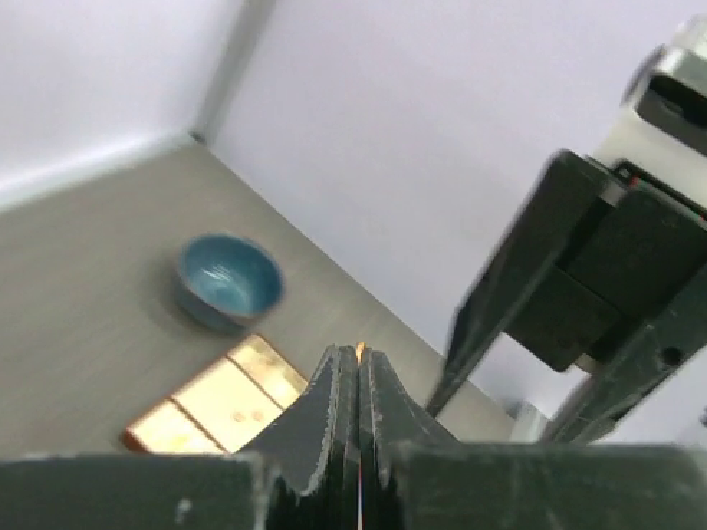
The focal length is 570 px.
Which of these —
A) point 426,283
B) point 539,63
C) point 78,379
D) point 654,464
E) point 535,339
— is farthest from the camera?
point 426,283

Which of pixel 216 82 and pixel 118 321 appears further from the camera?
pixel 216 82

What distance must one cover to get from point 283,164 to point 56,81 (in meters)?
0.38

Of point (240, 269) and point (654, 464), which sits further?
point (240, 269)

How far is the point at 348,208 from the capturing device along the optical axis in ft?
3.08

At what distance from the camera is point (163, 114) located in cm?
88.4

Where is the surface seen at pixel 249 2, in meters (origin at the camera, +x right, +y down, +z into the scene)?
(-0.153, -0.387, 0.848)

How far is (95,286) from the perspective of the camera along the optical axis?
2.215 ft

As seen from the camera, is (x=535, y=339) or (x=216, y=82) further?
(x=216, y=82)

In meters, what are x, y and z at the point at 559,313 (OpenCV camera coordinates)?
(0.094, 0.022, 0.254)

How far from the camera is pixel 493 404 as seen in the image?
898 millimetres

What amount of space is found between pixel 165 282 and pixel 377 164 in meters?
0.36

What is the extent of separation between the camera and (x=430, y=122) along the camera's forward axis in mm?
815

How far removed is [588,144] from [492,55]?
6.71 inches

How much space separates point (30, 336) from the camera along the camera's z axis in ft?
1.95

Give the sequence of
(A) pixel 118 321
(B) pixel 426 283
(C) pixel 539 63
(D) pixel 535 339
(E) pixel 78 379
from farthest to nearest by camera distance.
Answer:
(B) pixel 426 283 > (C) pixel 539 63 > (A) pixel 118 321 > (E) pixel 78 379 > (D) pixel 535 339

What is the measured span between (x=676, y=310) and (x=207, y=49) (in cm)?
81.3

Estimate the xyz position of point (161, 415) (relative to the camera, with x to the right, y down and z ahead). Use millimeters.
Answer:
(-200, 158, 587)

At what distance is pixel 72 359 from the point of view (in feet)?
1.97

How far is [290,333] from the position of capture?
0.78 metres

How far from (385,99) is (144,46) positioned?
0.33 metres

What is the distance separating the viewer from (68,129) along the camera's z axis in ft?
2.41

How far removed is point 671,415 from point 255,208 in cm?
72.6
